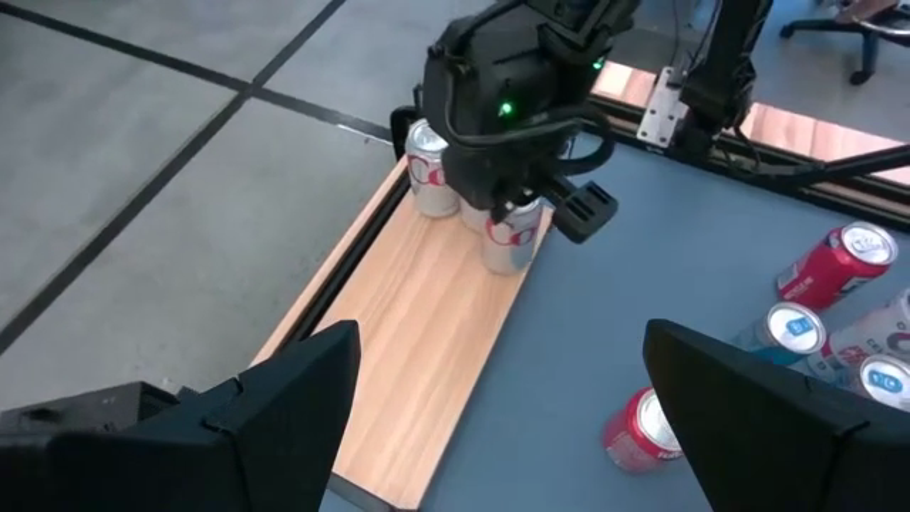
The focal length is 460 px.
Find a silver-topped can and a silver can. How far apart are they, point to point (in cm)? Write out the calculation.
Silver-topped can: pixel (785, 336), depth: about 44.1 cm
Silver can: pixel (424, 144), depth: about 54.3 cm
Offset in the image plane: about 41.4 cm
Depth offset = 54.3 - 44.1 = 10.2 cm
Straight-line distance = sqrt(offset in the image plane^2 + depth offset^2) = sqrt(41.4^2 + 10.2^2) = 42.6 cm
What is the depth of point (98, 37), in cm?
244.2
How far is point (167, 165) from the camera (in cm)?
192.7
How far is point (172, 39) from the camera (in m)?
2.42
